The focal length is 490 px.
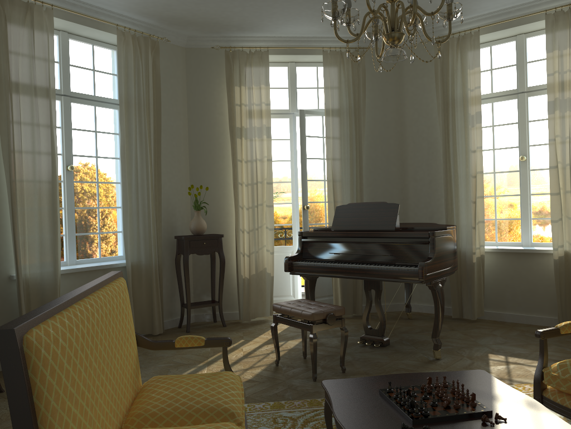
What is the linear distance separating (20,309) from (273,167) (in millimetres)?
3517

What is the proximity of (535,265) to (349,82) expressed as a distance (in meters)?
3.11

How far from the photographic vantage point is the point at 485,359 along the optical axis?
14.5 feet

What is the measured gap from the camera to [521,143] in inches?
233

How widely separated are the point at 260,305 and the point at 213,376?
390 cm

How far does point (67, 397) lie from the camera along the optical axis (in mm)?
1483

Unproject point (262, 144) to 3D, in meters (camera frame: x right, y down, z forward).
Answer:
(-0.29, -0.88, 6.25)

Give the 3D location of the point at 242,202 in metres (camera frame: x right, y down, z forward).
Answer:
(-0.54, -0.15, 6.17)

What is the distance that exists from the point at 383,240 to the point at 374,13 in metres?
2.58

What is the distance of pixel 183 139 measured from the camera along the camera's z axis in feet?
20.5

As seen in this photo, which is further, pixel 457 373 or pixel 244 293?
pixel 244 293

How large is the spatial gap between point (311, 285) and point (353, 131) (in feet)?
7.14

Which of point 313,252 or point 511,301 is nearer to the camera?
point 313,252

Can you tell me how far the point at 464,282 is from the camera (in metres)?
5.94

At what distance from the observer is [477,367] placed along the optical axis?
4.20 meters

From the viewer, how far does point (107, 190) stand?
576cm

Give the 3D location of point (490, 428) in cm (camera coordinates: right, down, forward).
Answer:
(81, 84, 195)

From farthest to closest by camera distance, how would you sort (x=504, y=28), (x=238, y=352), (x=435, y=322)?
(x=504, y=28) > (x=238, y=352) > (x=435, y=322)

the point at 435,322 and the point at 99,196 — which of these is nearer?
the point at 435,322

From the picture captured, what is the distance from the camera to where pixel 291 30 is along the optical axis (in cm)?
611

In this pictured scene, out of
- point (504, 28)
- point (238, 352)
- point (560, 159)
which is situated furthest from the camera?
point (504, 28)

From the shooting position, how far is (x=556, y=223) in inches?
209

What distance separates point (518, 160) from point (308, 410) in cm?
421
